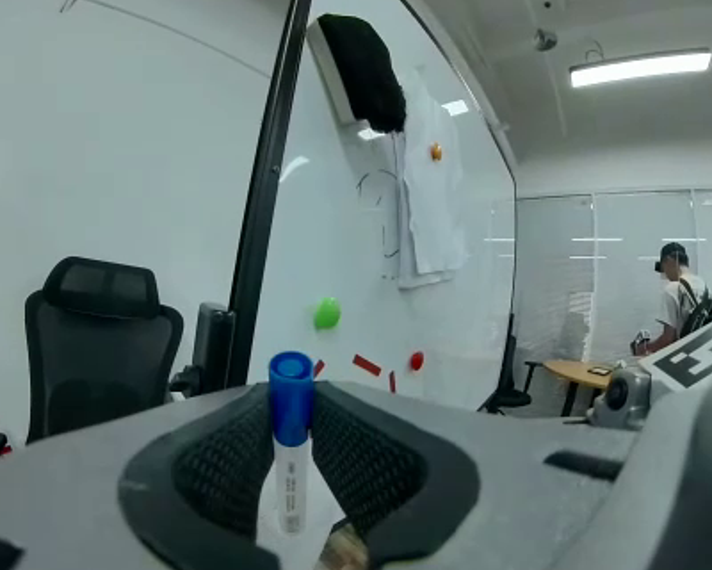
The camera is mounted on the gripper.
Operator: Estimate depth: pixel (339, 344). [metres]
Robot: 0.28 metres
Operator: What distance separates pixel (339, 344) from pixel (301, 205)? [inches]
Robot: 6 inches
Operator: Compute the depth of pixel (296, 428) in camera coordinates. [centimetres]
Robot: 11 centimetres
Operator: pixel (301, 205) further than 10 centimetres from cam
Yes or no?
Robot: yes
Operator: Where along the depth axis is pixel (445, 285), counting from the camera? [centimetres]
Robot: 49 centimetres
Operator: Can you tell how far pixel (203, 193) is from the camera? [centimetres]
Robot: 93 centimetres
